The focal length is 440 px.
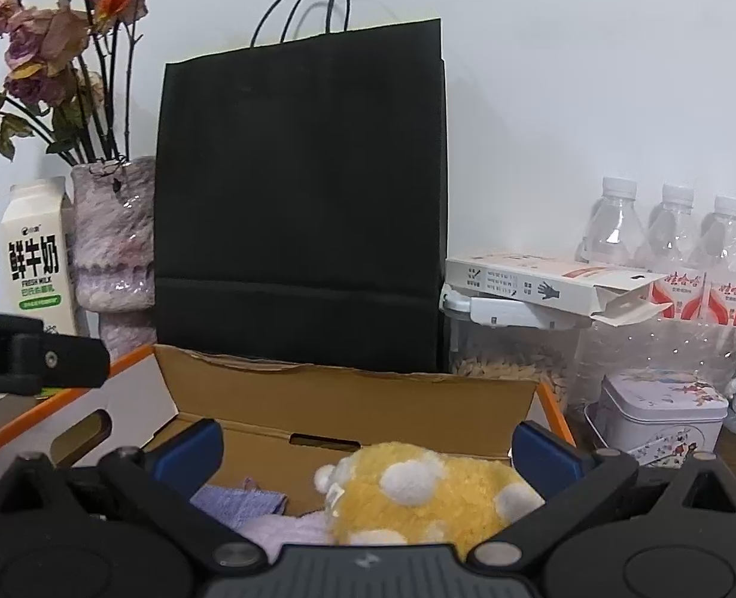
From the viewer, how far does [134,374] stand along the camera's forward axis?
32.9 centimetres

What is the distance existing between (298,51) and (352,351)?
23.7 centimetres

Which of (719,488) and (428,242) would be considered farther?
(428,242)

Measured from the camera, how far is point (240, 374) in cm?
34.6

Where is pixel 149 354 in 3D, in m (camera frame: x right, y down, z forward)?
(-0.190, 0.046, 0.352)

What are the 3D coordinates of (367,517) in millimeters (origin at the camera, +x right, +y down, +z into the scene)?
(0, 85, 158)

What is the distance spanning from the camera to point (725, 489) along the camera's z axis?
6.0 centimetres

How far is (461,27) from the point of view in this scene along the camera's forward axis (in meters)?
0.37

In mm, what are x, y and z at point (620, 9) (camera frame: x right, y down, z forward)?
(248, -290, 319)

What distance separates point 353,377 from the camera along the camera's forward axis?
0.33m

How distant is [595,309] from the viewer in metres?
0.26

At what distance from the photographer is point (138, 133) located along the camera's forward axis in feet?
1.55

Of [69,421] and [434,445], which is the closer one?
[69,421]

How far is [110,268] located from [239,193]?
0.15m

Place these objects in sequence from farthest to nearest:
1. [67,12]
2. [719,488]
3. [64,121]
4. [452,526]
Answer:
[64,121] > [67,12] > [452,526] > [719,488]

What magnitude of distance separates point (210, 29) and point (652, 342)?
563 mm

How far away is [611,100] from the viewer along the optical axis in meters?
0.35

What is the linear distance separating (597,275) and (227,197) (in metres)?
0.28

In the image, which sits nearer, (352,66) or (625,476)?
(625,476)

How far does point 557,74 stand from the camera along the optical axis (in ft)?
1.17

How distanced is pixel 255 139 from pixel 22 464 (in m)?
0.30

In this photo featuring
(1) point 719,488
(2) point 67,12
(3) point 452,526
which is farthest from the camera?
(2) point 67,12

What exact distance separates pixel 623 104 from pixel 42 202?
58.4 cm
